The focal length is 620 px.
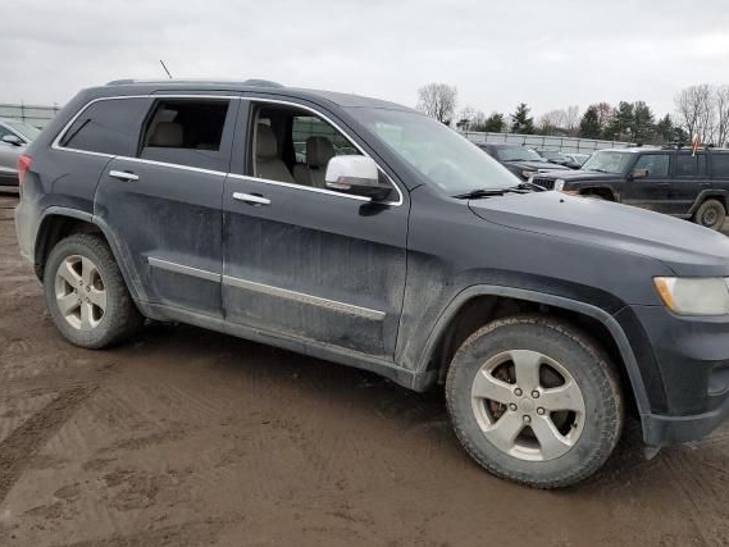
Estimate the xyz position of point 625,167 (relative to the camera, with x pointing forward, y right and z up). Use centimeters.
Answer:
(1162, 492, 200)

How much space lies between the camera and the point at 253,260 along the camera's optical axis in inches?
139

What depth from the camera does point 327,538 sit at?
251 cm

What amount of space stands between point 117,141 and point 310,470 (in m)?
2.54

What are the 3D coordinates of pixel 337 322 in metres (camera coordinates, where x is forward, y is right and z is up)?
(3.28, -0.14, -0.26)

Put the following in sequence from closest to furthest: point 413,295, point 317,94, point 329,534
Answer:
point 329,534 → point 413,295 → point 317,94

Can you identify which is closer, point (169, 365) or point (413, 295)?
point (413, 295)

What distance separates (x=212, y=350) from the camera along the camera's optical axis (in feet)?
14.8

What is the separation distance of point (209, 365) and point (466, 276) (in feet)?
6.96

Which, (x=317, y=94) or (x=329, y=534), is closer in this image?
(x=329, y=534)

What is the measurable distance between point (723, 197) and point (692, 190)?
79 centimetres

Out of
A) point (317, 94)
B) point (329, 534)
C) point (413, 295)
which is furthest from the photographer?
point (317, 94)

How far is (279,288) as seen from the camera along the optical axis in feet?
11.2

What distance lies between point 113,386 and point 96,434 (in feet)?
2.05

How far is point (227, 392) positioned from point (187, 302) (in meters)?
0.61

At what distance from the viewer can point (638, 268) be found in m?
2.62

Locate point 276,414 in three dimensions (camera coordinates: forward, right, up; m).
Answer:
(3.56, -0.51, -0.81)

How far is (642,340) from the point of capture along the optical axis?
2.62 metres

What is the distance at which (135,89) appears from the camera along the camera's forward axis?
164 inches

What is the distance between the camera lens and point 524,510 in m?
2.75

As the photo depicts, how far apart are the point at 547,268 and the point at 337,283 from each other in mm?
1088

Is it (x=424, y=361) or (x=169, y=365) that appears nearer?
(x=424, y=361)

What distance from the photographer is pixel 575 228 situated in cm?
284
